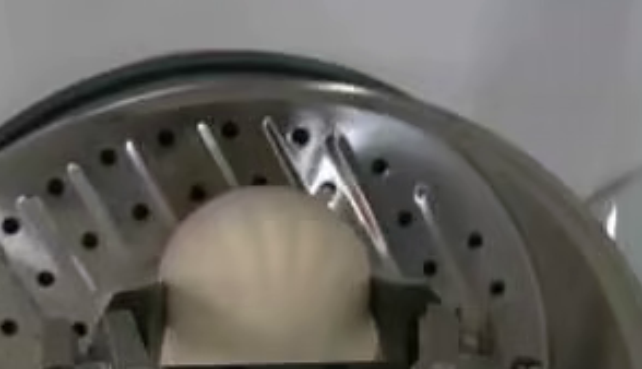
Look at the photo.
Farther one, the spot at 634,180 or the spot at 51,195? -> That's the spot at 634,180.
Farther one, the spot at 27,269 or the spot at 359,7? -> That's the spot at 359,7.
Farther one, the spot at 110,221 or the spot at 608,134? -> That's the spot at 608,134.
